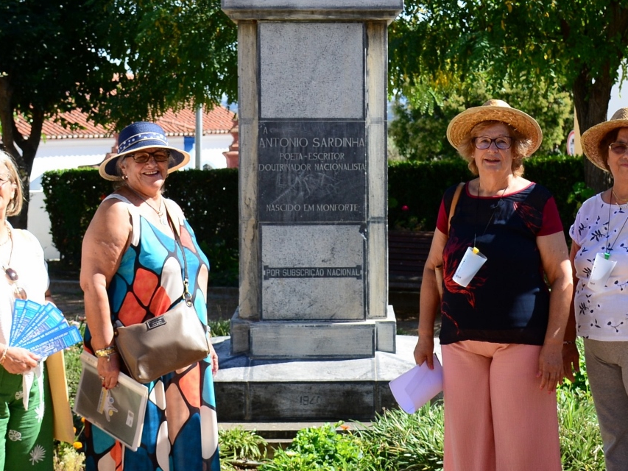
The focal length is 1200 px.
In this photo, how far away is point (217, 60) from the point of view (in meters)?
15.7

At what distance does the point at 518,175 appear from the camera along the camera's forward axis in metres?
5.05

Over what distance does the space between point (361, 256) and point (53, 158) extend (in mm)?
39251

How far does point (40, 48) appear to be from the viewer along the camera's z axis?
57.4 feet

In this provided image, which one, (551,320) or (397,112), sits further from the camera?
(397,112)

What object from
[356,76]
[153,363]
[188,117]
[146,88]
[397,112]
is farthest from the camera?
[188,117]

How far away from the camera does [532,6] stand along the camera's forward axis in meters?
13.3

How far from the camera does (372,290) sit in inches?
281

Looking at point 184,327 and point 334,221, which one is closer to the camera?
point 184,327

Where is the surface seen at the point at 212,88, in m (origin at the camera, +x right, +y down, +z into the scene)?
(-1.39, -2.01, 16.44)

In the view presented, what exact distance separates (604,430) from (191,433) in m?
1.71

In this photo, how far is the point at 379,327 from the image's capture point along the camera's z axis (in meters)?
7.17

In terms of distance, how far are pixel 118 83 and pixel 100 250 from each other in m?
13.8

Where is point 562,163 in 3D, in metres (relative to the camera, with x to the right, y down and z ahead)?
(3.17, -0.92, 15.23)

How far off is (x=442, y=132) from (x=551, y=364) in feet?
82.0

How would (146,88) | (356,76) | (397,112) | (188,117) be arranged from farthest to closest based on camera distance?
1. (188,117)
2. (397,112)
3. (146,88)
4. (356,76)

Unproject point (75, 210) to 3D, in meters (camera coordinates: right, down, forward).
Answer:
(-3.53, -0.38, 17.82)

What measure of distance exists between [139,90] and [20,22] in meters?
1.96

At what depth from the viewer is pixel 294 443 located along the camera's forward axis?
234 inches

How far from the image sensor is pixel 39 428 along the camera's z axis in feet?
14.7

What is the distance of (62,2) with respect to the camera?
17919 millimetres

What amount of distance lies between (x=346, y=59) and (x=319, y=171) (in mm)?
673

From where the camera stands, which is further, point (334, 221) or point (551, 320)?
point (334, 221)
